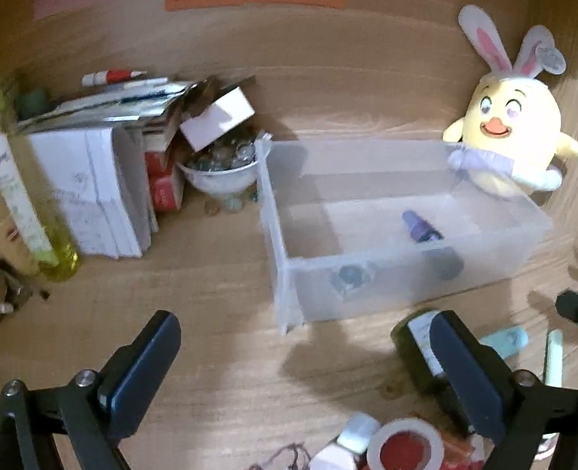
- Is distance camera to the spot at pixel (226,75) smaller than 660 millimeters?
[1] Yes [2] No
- 1
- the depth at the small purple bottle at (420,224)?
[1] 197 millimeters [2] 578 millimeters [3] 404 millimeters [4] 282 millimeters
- 4
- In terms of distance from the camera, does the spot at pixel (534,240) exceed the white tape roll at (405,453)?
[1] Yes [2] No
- 1
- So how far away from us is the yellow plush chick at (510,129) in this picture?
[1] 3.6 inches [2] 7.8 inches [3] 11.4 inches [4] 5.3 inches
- 3
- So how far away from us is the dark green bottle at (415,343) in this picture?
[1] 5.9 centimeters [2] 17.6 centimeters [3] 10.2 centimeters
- 2
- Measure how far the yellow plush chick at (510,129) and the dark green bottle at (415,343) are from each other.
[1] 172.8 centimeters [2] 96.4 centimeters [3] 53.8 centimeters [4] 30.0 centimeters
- 4
